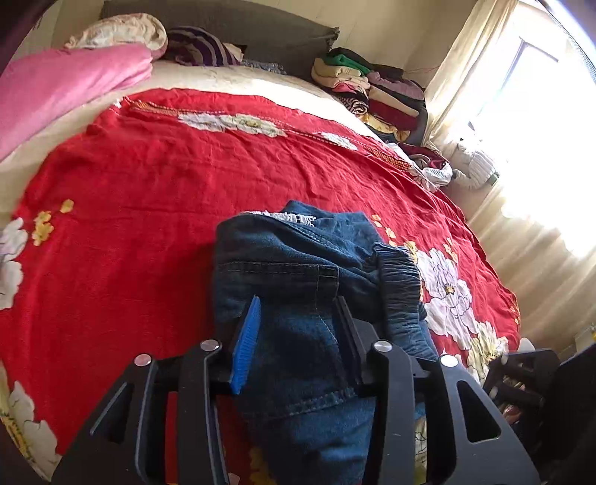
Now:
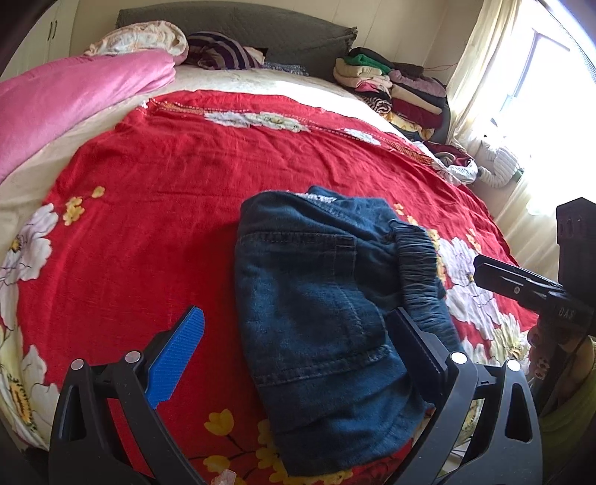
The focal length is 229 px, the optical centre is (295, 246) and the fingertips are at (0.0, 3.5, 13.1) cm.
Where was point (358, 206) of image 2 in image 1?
[338, 223]
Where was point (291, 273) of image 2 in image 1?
[273, 305]
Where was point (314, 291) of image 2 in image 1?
[298, 326]
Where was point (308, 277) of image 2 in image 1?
[290, 308]
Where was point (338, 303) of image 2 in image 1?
[322, 339]
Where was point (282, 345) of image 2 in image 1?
[269, 382]
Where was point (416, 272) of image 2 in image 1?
[399, 301]
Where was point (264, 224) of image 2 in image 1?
[242, 253]
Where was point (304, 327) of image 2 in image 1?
[290, 363]
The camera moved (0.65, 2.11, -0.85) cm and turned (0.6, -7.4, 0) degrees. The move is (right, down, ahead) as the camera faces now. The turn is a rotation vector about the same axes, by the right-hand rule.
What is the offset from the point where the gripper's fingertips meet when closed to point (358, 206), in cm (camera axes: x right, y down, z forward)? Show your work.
In image 1: (338, 223)
Lens distortion: too large to triangulate
Depth ~ 22.5 cm
Right of the camera ~ 6.4 cm
Down from the camera ~ -4.1 cm
From the fingertips = (right, down, depth) - fingertips = (6.4, -4.1, 22.5) - (0.0, 3.5, 13.1) = (6.4, -7.6, 9.4) cm
Between the fingers? no
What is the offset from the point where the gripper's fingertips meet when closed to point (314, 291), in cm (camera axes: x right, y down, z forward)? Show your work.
In image 1: (298, 326)
Lens distortion: small
With the camera's turn undone = (298, 326) rotated by (-0.6, 7.4, 0) degrees = (328, 330)
Shift in y = 330 - 291 = 39 px
Pixels from centre = 330 - 246 = 84 px
Depth = (focal length * move down - pixels from centre * move ahead) / shift = (229 * 2.11 - 84 * (-0.85)) / 39 = (483.19 - (-71.4)) / 39 = 554.59 / 39 = 14.2 cm
Right of the camera = (x - centre x) * depth / focal length = (314 - 295) * 14.2 / 229 = 1.2 cm
Down from the camera = (y - centre y) * depth / focal length = (291 - 246) * 14.2 / 229 = 2.8 cm
From the fingertips = (right, down, depth) - fingertips = (1.2, 2.8, 14.2) - (0.0, 3.5, 13.1) = (1.2, -0.7, 1.1) cm
Between the fingers? maybe
